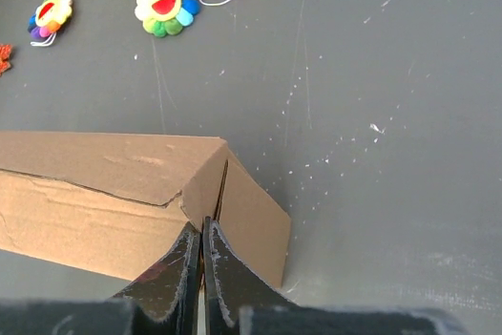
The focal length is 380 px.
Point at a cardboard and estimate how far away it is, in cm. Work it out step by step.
Pixel: (94, 202)
Endpoints: (94, 271), (100, 133)
Span in pixels = sqrt((100 - 94)^2 + (271 - 133)^2) = 138 px
Physical span ≈ 6.9 cm
Depth = focal length * physical span / span in pixels = 380 * 6.9 / 138 = 19.0 cm
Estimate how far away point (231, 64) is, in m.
0.39
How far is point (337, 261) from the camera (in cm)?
31.1
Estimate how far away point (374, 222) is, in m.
0.31
